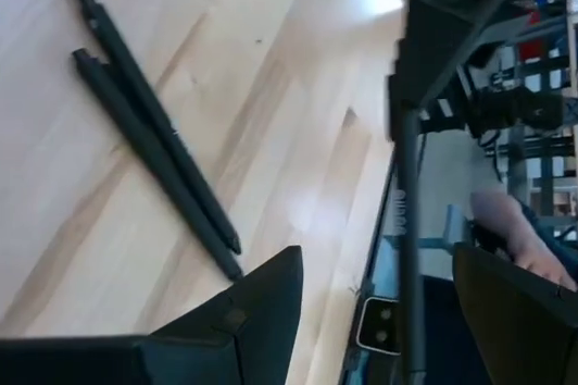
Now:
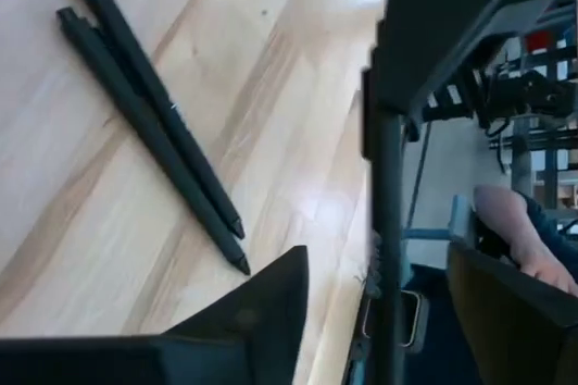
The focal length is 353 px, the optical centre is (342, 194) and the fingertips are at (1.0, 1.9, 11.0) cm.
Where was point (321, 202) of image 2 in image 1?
[314, 217]
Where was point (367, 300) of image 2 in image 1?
[362, 310]
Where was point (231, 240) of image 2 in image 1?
[229, 256]
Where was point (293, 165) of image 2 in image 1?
[287, 182]
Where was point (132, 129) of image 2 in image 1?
[136, 155]
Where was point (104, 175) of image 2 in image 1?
[112, 199]
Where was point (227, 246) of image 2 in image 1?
[225, 261]
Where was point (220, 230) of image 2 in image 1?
[217, 245]
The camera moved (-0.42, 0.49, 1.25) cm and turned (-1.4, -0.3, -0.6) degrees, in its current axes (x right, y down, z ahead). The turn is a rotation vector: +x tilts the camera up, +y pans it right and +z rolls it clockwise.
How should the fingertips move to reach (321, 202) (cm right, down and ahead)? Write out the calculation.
In image 1: (314, 217)
Lens distortion: small
Without the rotation = (314, 217) rotated by (1.4, 0.3, 0.6) degrees = (316, 208)
Disparity in y = 208 - 202 = 6 px, too small to triangulate
Depth ≈ 25.6 cm
Right of the camera = (x - centre x) * depth / focal length = (321 - 342) * 25.6 / 353 = -1.5 cm
Down from the camera = (y - centre y) * depth / focal length = (202 - 194) * 25.6 / 353 = 0.6 cm
From the fingertips = (right, down, depth) - fingertips = (-1.5, 0.6, 25.6) - (1.0, 1.9, 11.0) = (-2.5, -1.3, 14.6) cm
Between the fingers? no
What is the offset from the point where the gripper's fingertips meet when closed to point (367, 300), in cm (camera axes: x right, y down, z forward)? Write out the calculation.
In image 1: (362, 310)
Lens distortion: small
Without the rotation = (362, 310) rotated by (1.4, 0.3, 0.6) degrees = (363, 301)
Disparity in x = 363 - 367 = -4 px, too small to triangulate
Depth ≈ 29.4 cm
Right of the camera = (x - centre x) * depth / focal length = (367 - 342) * 29.4 / 353 = 2.1 cm
Down from the camera = (y - centre y) * depth / focal length = (300 - 194) * 29.4 / 353 = 8.8 cm
From the fingertips = (right, down, depth) - fingertips = (2.1, 8.8, 29.4) - (1.0, 1.9, 11.0) = (1.1, 6.9, 18.4) cm
Between the fingers? no
